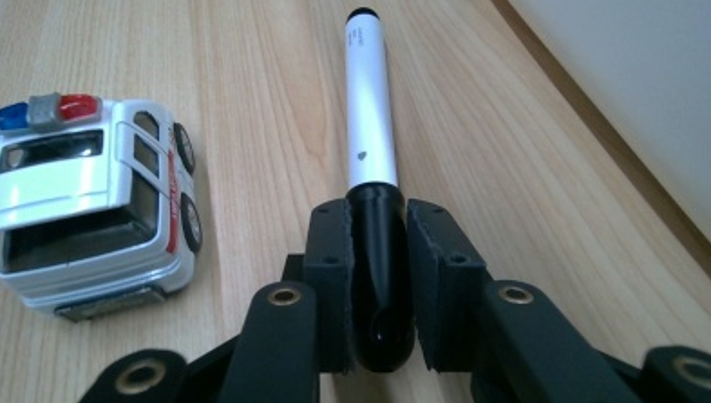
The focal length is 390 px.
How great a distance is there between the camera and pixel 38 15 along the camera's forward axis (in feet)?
0.545

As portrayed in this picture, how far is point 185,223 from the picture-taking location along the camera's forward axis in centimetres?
10.3

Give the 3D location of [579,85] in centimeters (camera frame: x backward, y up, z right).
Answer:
(-14.5, 4.2, 8.2)

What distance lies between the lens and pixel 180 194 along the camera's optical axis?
4.16 inches

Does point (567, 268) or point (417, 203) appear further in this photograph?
point (567, 268)

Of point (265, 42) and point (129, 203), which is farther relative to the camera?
point (265, 42)

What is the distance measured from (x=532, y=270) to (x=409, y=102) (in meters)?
0.074

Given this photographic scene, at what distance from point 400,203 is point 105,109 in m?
0.074

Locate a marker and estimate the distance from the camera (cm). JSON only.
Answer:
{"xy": [369, 114], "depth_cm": 11.6}

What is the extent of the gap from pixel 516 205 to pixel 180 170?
103 millimetres

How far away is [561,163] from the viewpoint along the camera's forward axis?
0.137 metres

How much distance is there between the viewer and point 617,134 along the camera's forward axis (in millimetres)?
145

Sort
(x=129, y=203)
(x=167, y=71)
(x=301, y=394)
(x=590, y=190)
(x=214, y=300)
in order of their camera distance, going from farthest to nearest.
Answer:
(x=167, y=71) → (x=590, y=190) → (x=214, y=300) → (x=129, y=203) → (x=301, y=394)

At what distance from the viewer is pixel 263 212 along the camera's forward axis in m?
0.122

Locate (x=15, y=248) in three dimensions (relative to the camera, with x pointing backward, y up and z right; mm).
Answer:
(-81, -10, -72)

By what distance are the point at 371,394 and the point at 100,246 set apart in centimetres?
7.1

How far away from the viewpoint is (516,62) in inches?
6.42

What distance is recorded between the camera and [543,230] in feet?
0.401
